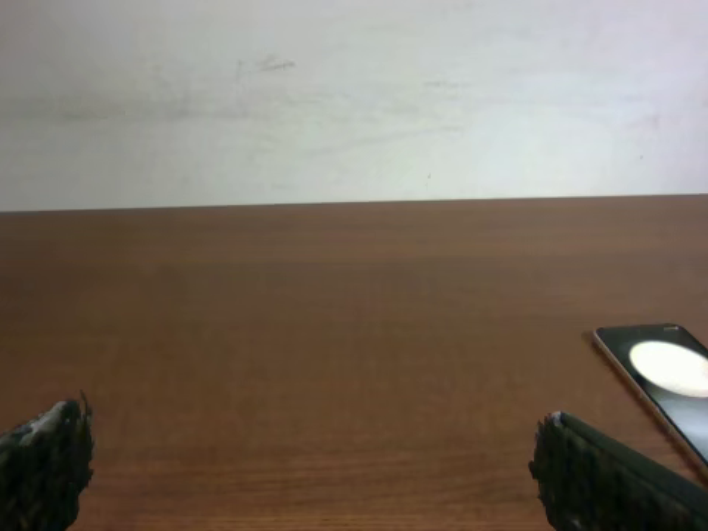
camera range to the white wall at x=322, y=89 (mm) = 552
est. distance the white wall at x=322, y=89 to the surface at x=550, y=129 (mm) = 280
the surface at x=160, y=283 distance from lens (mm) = 452
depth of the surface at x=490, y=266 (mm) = 488
